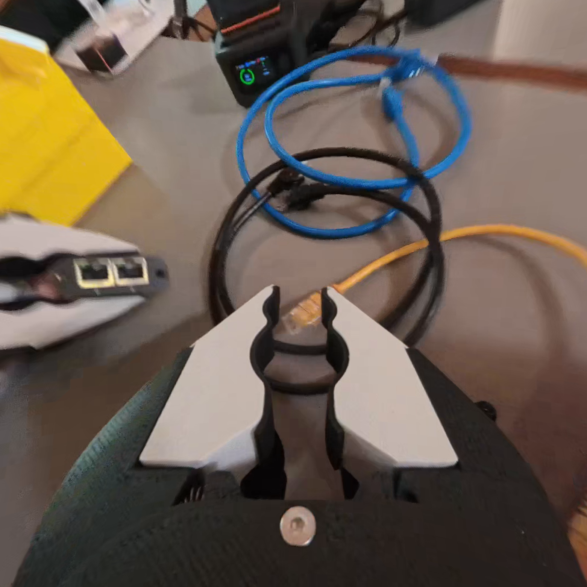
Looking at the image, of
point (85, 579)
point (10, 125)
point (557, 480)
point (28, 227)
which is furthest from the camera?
point (10, 125)

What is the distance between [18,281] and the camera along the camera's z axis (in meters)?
0.198

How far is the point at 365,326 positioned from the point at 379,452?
4.7 cm

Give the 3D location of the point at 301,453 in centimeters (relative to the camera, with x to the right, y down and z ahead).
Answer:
(0.5, 8.9, 16.1)

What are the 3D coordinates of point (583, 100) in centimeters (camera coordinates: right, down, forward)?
(18.8, -12.3, 20.1)

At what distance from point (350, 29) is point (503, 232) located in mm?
278

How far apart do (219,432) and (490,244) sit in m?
0.183

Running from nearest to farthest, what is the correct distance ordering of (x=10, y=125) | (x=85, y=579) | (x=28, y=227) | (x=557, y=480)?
(x=85, y=579)
(x=557, y=480)
(x=28, y=227)
(x=10, y=125)

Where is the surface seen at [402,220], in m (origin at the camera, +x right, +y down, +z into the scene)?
(0.074, -0.048, 0.205)

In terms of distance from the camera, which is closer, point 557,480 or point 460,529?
point 460,529

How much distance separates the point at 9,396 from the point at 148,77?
1.321ft

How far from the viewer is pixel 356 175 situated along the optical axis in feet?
0.772

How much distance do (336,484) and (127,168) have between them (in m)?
0.363

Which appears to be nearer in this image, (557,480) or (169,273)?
(557,480)

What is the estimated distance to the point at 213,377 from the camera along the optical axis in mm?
84

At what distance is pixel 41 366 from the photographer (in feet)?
0.851

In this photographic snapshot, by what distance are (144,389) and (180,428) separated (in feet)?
0.061

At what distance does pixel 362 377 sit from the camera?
0.270ft

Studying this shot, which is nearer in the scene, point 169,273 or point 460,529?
point 460,529

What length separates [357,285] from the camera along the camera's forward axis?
195mm

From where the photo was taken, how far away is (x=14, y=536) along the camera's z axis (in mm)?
197

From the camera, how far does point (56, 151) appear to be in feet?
0.925

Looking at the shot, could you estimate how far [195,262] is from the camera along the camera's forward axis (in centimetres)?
25.1
